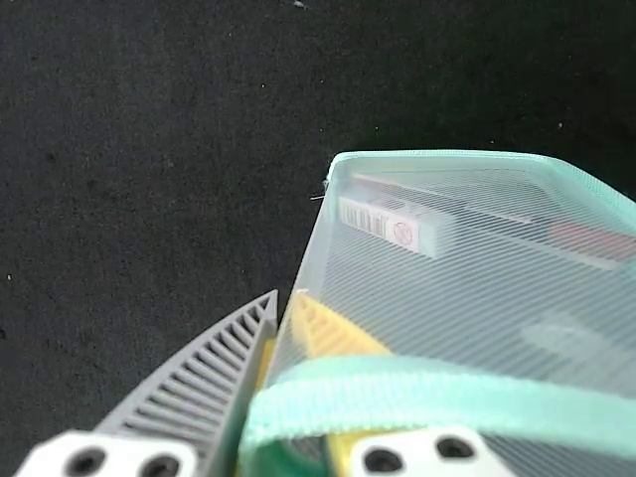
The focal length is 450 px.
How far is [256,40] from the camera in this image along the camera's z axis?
234 mm

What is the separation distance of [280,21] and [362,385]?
0.20m

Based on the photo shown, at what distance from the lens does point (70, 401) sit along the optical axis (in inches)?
10.85

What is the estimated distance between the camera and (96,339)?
26.8 centimetres

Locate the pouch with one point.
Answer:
(467, 268)

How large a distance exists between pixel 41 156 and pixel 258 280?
0.453 ft

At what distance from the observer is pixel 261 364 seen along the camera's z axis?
108 mm

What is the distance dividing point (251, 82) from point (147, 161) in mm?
71

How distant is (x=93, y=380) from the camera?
27.2cm

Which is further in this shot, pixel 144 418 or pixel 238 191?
pixel 238 191

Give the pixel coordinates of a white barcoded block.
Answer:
[396,225]

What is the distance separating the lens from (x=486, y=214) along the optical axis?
0.21 meters

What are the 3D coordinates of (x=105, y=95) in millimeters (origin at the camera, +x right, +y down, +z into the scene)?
(-108, -74, 243)

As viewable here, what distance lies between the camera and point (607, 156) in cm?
23.4

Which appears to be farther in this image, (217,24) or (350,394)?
(217,24)

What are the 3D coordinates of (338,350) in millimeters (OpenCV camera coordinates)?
(7, 26, 101)

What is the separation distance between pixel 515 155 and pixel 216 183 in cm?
15.9

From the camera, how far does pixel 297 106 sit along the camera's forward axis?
0.24 m
